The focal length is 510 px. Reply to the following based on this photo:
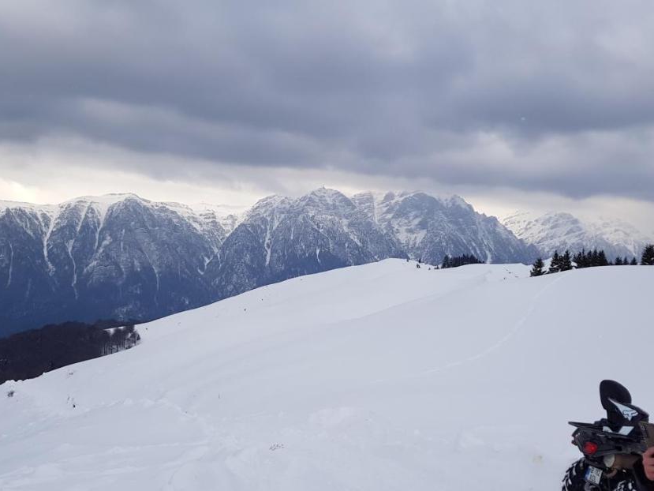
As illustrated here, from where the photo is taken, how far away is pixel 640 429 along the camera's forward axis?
4.46m

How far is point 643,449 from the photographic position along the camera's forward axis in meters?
4.35

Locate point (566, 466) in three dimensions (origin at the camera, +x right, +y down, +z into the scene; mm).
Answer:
(3901, 3610, 8476)

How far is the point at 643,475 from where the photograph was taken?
429 centimetres

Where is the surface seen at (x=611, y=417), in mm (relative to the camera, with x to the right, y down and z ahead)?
(2575, 1572, 4733)

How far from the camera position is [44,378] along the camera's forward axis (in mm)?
35916

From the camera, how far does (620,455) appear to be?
178 inches

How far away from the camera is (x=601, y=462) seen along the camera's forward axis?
4743 mm

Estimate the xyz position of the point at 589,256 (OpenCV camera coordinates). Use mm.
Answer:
(35443, 1473, 70386)

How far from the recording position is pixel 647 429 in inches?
172

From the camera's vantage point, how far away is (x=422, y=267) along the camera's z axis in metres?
70.3

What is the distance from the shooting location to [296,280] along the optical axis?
79760 millimetres
